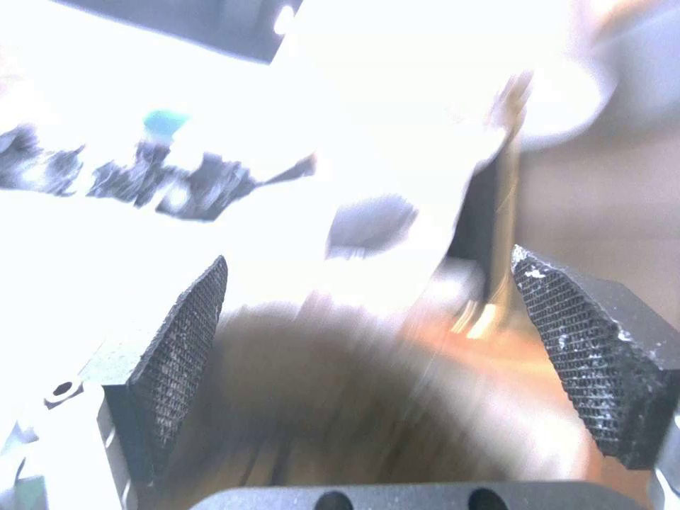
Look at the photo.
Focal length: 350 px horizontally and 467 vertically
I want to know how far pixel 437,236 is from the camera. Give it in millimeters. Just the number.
700

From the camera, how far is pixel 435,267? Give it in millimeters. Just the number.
686

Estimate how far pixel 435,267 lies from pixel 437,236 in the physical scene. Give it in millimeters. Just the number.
49

